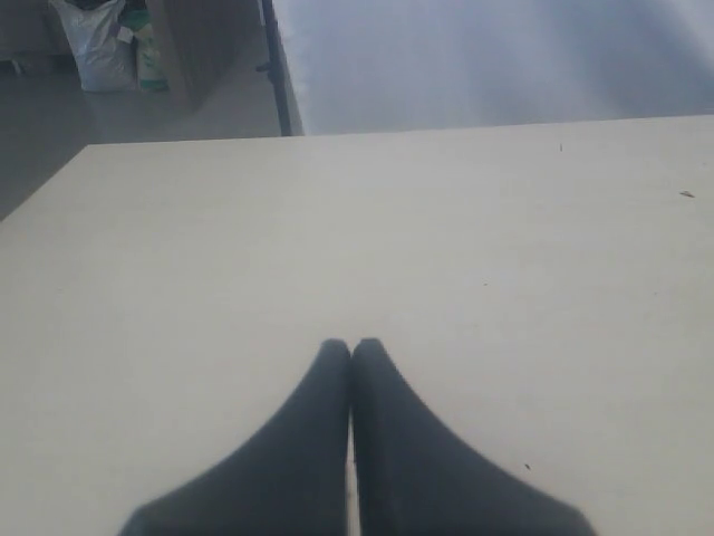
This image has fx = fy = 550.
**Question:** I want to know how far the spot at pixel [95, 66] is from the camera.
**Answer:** 3.261 metres

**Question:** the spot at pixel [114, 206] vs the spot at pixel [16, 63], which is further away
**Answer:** the spot at pixel [16, 63]

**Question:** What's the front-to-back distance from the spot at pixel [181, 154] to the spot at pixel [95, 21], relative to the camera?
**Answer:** 2.507 metres

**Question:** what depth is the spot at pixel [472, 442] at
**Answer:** 0.296 metres

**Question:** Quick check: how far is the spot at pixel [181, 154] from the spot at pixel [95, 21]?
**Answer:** 3.036 metres

